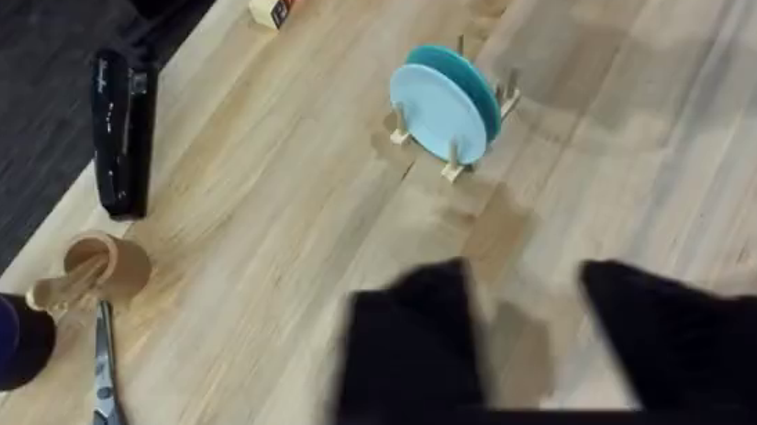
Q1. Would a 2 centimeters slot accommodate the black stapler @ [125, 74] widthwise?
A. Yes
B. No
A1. B.

